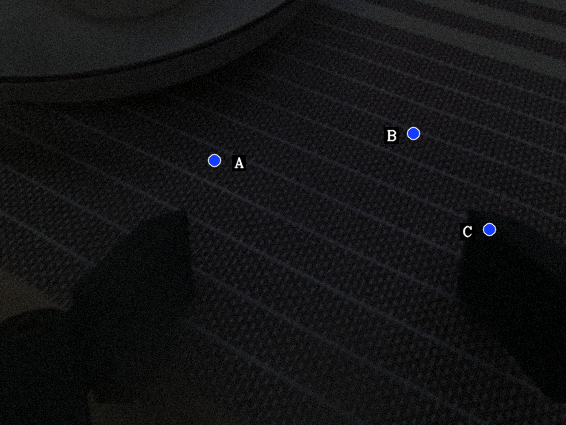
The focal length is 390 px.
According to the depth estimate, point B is five inches from the camera.
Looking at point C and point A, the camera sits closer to point C.
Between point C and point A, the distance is three inches.
